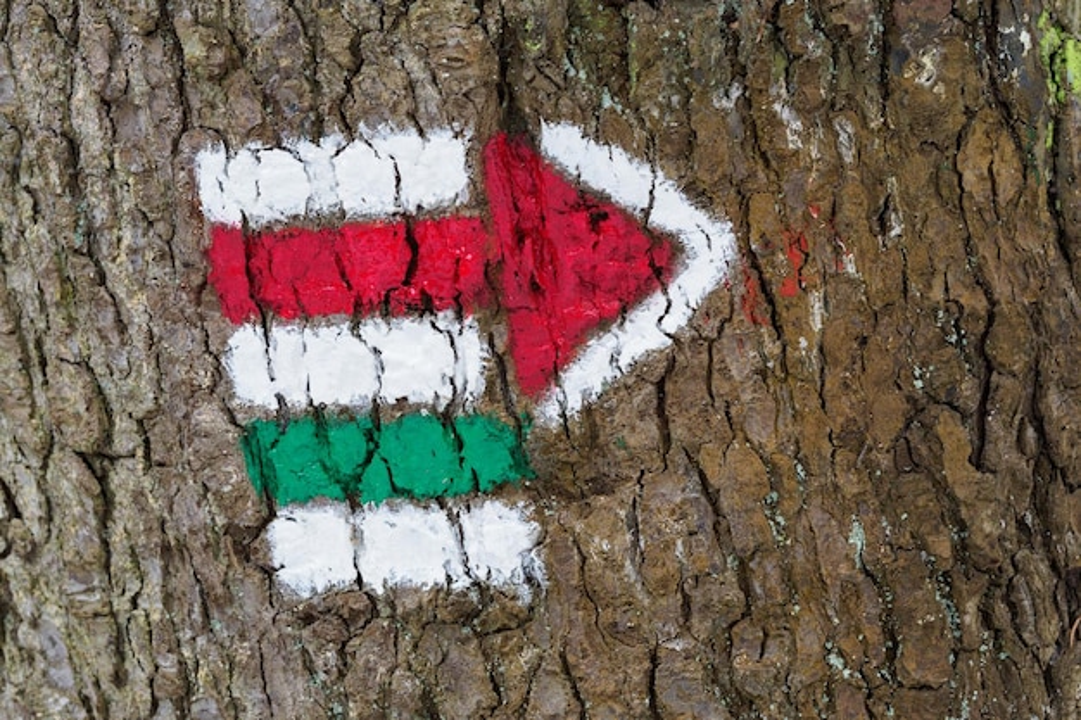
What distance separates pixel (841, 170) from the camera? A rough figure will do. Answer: 24 inches
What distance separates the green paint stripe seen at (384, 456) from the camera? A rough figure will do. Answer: 24 inches
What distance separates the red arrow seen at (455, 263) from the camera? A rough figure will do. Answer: 24 inches
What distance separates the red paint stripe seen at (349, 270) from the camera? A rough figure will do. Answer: 24 inches
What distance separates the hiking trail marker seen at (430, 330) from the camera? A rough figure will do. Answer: 24 inches
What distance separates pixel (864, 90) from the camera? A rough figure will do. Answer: 24 inches
